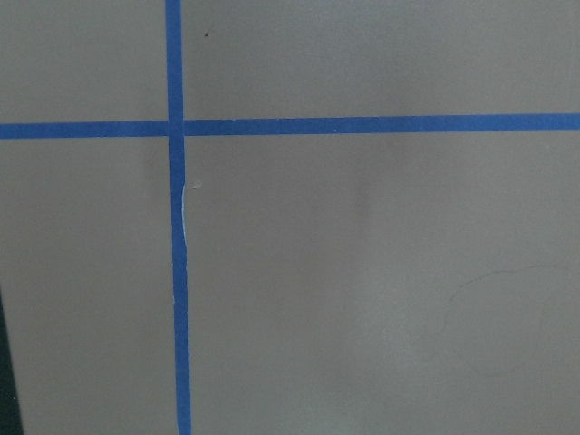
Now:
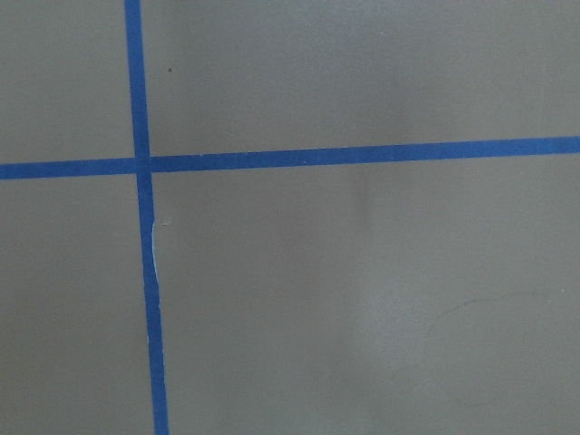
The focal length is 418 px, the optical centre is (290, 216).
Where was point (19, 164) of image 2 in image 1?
[55, 123]
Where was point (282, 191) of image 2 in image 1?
[311, 158]
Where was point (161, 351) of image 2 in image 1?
[186, 312]
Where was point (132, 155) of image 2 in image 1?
[166, 118]
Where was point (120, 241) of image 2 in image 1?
[150, 202]
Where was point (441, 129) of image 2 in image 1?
[471, 101]
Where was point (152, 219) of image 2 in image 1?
[183, 182]
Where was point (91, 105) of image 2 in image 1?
[127, 68]
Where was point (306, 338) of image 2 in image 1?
[329, 304]
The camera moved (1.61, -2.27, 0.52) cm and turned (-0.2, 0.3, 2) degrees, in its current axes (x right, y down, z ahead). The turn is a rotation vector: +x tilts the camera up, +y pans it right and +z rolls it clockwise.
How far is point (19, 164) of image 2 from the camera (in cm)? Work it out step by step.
Same point in image 1: (55, 123)
Lens distortion: small
With the camera's turn undone = (55, 123) rotated by (0.2, -0.3, -2) degrees = (49, 130)
Disparity in y = 130 - 164 = -34 px
Pixels from centre = 130 - 216 = -86 px
Depth = (focal length * move down - pixels from centre * move ahead) / disparity = (418 * (-2.27) - (-86) * 0.52) / (-34) = (-948.86 - (-44.72)) / (-34) = -904.14 / (-34) = 26.6 cm
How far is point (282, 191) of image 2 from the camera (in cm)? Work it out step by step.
Same point in image 1: (311, 158)
Lens distortion: small
With the camera's turn undone = (311, 158) rotated by (0.2, -0.3, -2) degrees = (307, 156)
Disparity in y = 156 - 191 = -35 px
Pixels from centre = 156 - 216 = -60 px
Depth = (focal length * move down - pixels from centre * move ahead) / disparity = (418 * (-2.27) - (-60) * 0.52) / (-35) = (-948.86 - (-31.2)) / (-35) = -917.66 / (-35) = 26.2 cm
